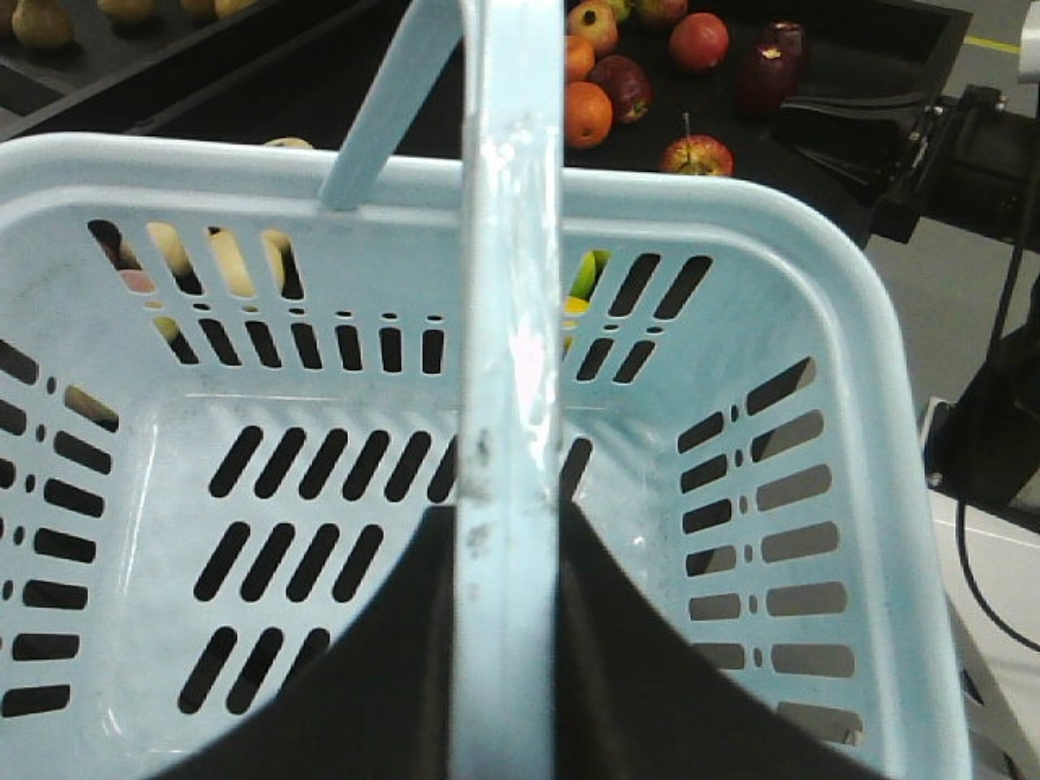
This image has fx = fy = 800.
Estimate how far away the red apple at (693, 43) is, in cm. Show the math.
True size ≈ 8.5 cm
Opposite edges: (668, 43), (728, 43)
Size in pixels = 728 − 668 = 60 px
Distance = focal length × true size ÷ size in pixels = 800 × 8.5 ÷ 60 = 113.3 cm
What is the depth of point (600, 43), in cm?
116.0
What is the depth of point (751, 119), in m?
1.023
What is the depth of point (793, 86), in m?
1.027
